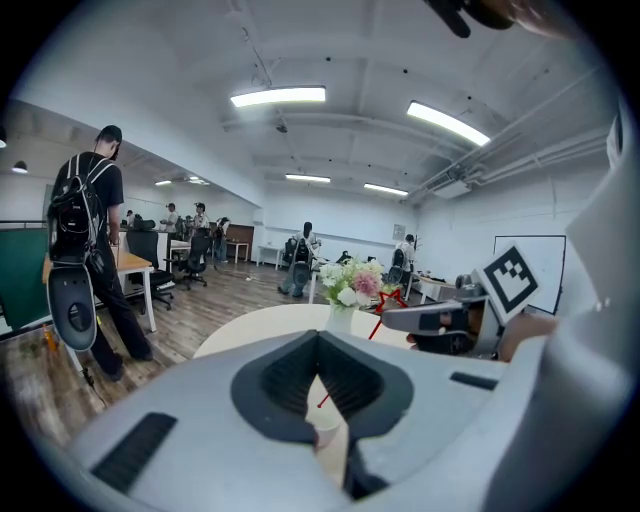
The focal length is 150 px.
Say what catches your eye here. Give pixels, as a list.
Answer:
- cup (326, 436)
- backpack (88, 221)
- star (387, 297)

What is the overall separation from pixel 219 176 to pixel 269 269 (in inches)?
114.18

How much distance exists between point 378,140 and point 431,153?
1.15 metres

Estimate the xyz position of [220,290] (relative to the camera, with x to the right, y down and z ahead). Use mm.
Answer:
(-1745, 632, 2388)

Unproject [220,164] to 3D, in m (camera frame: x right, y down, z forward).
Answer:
(-2.037, -1.905, 2.543)

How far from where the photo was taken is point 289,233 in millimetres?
4880

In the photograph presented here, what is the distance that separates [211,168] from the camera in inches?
92.57

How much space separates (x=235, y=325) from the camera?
1.769ft

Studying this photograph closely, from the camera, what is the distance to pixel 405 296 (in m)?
3.36

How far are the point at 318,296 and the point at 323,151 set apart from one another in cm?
335.4

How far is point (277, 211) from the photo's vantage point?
4835mm

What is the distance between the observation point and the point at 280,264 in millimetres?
4860

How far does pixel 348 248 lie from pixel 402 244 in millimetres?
1984

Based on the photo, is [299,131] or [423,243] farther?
[423,243]

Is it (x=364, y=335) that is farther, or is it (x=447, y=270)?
(x=447, y=270)

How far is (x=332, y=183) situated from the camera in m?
4.41

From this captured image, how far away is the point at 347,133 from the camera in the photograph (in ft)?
8.10

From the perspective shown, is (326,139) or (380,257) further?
(380,257)
